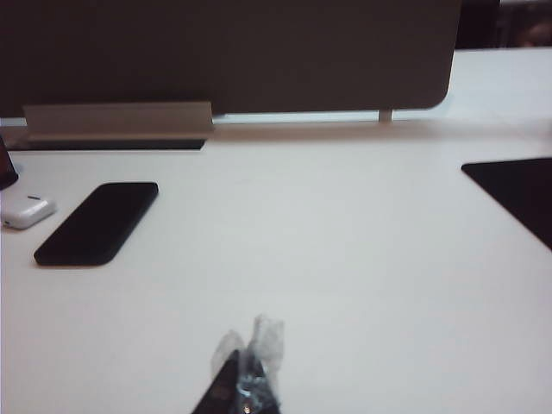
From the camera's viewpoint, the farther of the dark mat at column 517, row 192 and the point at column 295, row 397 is the dark mat at column 517, row 192.
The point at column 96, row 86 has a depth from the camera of 29.9 in.
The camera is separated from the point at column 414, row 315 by 12.6 in.
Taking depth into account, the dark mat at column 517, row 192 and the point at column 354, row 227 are 8.4 in apart.
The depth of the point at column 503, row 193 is 19.0 in.
